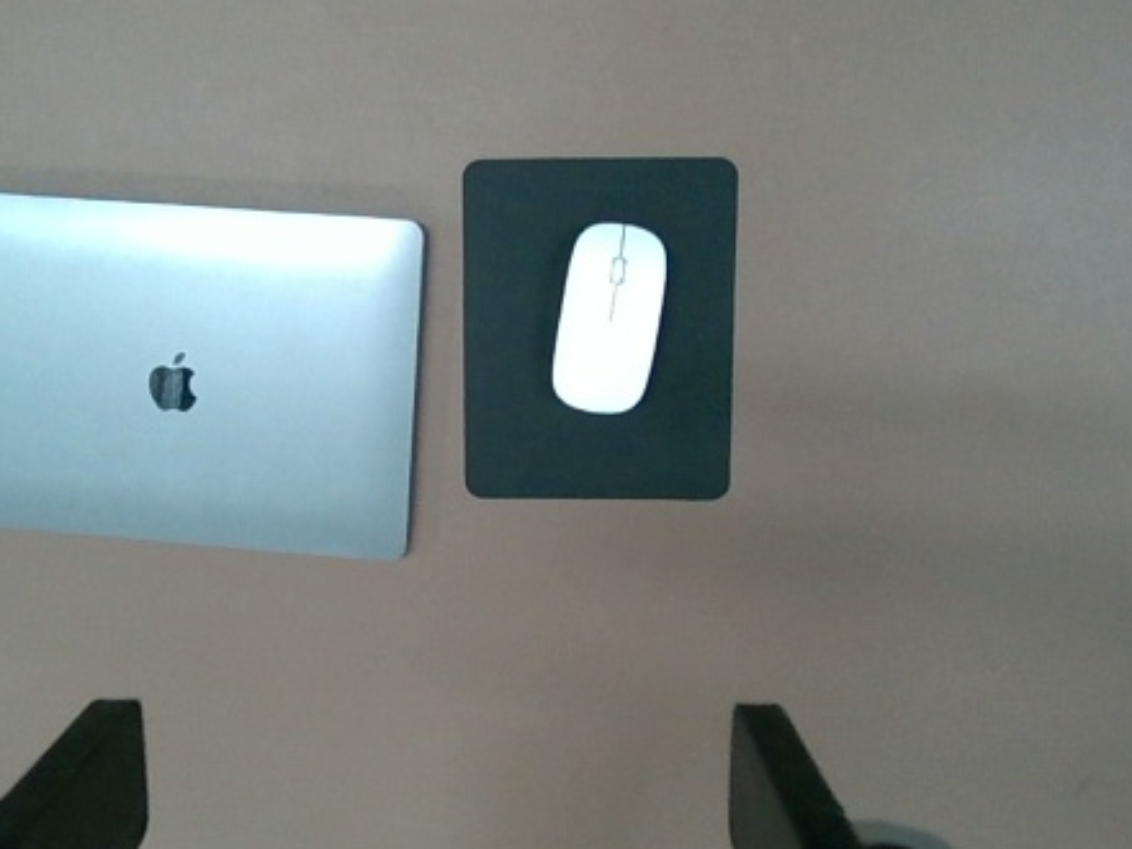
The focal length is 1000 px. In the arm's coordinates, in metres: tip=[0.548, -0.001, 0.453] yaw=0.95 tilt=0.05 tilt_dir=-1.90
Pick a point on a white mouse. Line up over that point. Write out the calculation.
White mouse: pixel (621, 263)
Going straight down, the gripper lands at: (516, 404)
Offset right in the image ≈ 0.062 m
Offset up in the image ≈ 0.085 m
Image right, in the arm's axes = (cos(yaw), sin(yaw)) = (cos(0.95), sin(0.95)) = (0.582, 0.813)
Image up, in the arm's axes = (-sin(yaw), cos(yaw)) = (-0.813, 0.582)
Move = offset right · image right + offset up · image up = 0.062 · (0.582, 0.813) + 0.085 · (-0.813, 0.582) = (-0.033, 0.100) m
Target = tip + move = (0.548, -0.001) + (-0.033, 0.100) = (0.515, 0.099) m
Distance to move = √((-0.033)² + 0.100²) = 0.105 m
Lined up to begin with (within 0.02 m)? 0.105 ≥ 0.02, so no
